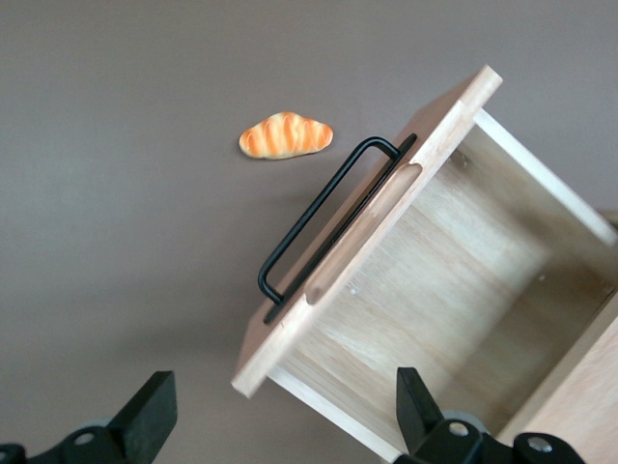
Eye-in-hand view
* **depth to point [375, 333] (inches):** 15.9
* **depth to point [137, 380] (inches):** 22.8
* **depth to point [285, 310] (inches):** 10.9
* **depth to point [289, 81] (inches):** 21.6
